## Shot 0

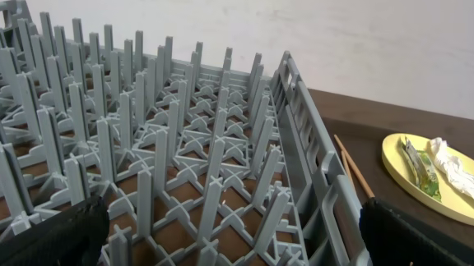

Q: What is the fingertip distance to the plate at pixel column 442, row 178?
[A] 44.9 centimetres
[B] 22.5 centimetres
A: A
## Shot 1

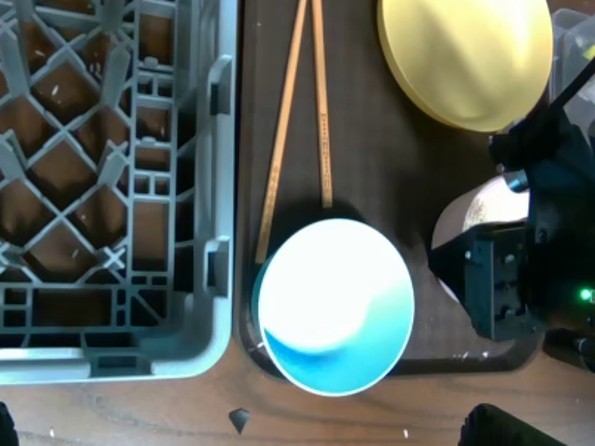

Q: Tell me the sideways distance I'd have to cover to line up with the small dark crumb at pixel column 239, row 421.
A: Right 0.6 centimetres
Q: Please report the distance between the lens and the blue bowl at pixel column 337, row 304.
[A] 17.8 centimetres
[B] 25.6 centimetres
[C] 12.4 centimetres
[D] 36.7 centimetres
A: D
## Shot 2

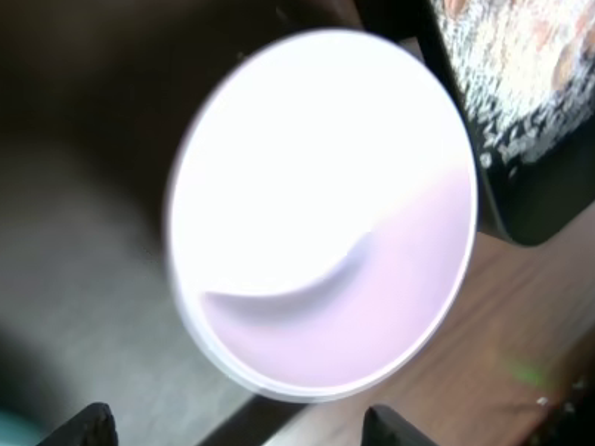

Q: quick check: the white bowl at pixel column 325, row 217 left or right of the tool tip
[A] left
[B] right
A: B
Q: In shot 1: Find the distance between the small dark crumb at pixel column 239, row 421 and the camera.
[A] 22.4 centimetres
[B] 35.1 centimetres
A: B
